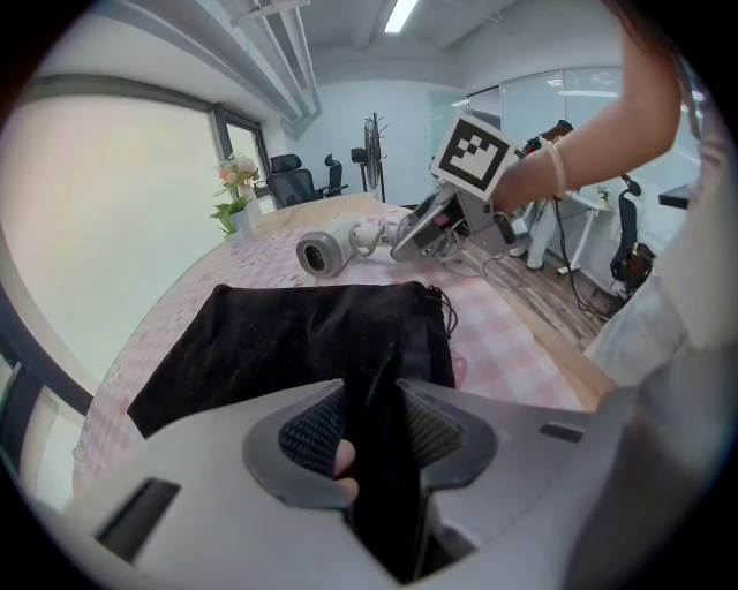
camera to pixel (496,267) distance pls
Roughly 1.516 m.

How much farther than the cloth bag @ (300,339) is pixel (374,178) from the camera?
By about 1.639 m.

What's the distance from my viewpoint to pixel (461,198)?
I'd say 0.154 m.

the camera and pixel (374,160) less than 3 m apart? (Y/N)
Y.

At what distance from the camera does pixel (218,379) appear?
It's roughly 0.131 m from the lens.

closer to camera: pixel (460,182) or pixel (361,214)?
The closer one is pixel (460,182).

distance from the cloth bag @ (300,339) to pixel (461,198)?
The distance is about 0.218 m.

